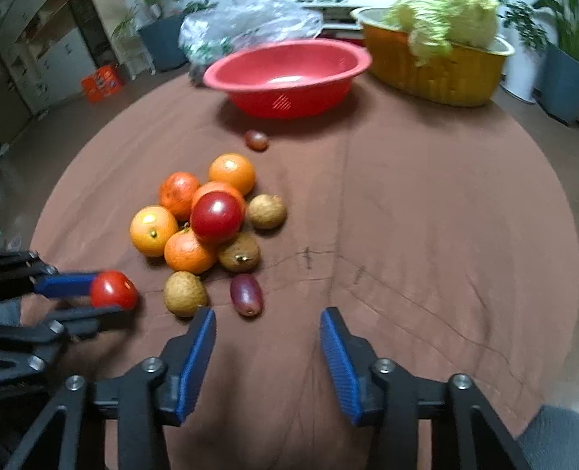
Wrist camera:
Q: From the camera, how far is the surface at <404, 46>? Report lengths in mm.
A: 249 millimeters from the camera.
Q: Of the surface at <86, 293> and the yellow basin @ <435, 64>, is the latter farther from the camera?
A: Yep.
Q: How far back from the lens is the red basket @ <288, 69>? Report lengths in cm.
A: Roughly 34.8 centimeters.
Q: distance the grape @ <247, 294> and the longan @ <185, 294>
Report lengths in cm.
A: That's roughly 3.6 centimeters.
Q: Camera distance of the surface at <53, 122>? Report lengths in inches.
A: I'd say 87.5 inches.
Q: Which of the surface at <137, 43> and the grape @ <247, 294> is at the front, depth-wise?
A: The nearer one is the grape @ <247, 294>.
